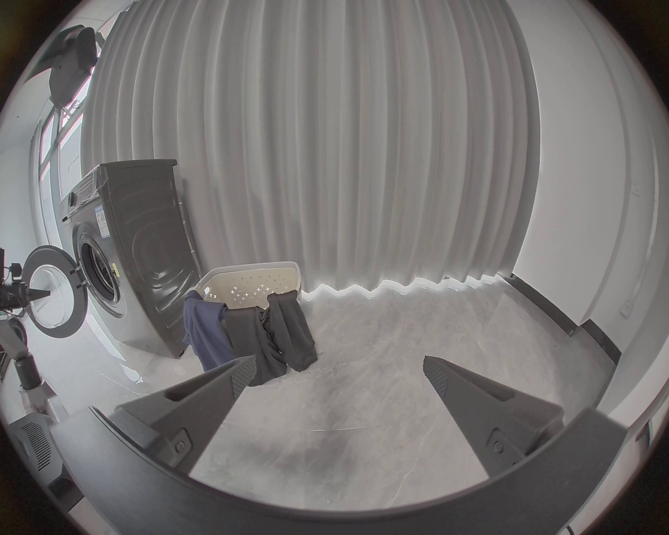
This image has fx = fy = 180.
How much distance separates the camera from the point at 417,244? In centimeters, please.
100.7 centimeters

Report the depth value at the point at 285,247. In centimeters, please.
100.4 centimeters

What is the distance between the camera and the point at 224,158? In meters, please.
0.742 meters

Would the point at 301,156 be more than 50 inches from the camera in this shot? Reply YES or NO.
NO

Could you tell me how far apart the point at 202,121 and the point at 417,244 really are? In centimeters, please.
140.0 centimeters

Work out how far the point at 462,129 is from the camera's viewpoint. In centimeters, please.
70.5 centimeters

